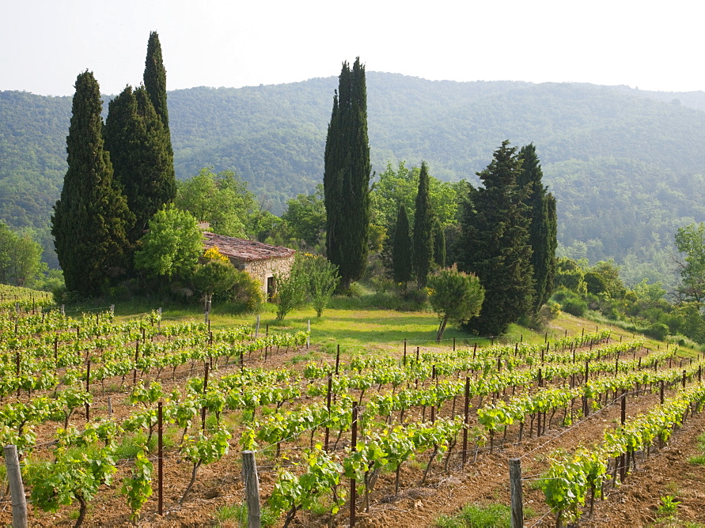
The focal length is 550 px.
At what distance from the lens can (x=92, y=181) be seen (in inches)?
889

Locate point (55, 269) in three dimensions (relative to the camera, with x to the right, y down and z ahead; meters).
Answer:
(-41.18, 0.71, 77.38)

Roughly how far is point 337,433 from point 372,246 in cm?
3173

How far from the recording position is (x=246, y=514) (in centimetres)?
664

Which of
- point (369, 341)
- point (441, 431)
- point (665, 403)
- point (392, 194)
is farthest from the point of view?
point (392, 194)

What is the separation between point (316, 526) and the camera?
671cm

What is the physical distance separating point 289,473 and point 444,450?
250 centimetres

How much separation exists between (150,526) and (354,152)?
93.5 ft

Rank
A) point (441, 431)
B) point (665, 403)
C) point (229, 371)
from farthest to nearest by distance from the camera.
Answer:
point (229, 371), point (665, 403), point (441, 431)

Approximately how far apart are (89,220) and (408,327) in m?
14.8

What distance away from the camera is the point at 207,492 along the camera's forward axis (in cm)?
736

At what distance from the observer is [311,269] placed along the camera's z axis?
29.6 metres

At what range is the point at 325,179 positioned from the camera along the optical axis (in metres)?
33.8

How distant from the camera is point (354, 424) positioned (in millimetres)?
7063

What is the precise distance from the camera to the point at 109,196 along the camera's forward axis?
23.1 m

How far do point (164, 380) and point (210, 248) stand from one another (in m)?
13.4

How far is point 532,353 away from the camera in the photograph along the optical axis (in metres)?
19.4

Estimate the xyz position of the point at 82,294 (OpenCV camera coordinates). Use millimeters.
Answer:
(-11435, 1291, 23613)

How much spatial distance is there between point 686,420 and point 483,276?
12.4 metres

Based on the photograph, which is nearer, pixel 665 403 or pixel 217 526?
pixel 217 526

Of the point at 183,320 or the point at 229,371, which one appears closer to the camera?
the point at 229,371

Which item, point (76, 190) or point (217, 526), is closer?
point (217, 526)

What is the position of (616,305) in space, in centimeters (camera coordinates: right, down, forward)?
(2168, 341, 4502)
